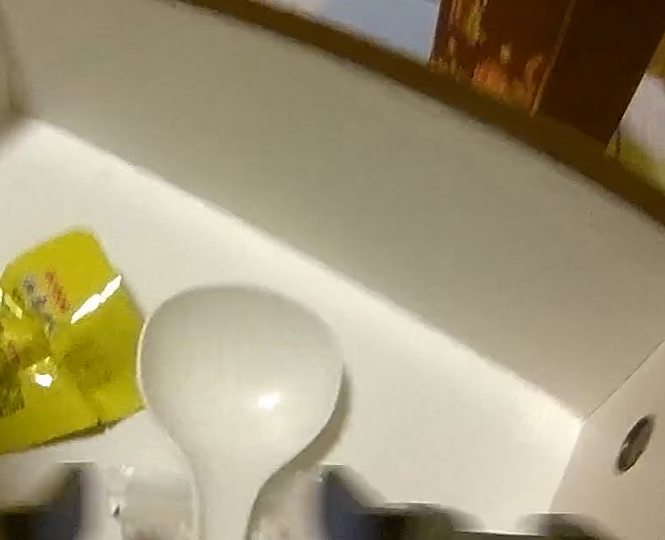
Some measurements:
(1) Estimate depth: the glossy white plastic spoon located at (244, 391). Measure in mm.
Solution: Around 227 millimetres
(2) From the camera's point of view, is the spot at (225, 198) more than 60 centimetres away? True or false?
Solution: False
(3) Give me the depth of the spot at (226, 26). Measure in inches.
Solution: Around 8.6 inches
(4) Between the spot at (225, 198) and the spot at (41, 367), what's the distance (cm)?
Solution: Around 11.1 centimetres
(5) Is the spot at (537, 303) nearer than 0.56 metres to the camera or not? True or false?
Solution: True
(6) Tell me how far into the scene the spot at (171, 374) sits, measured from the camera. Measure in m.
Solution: Around 0.221 metres
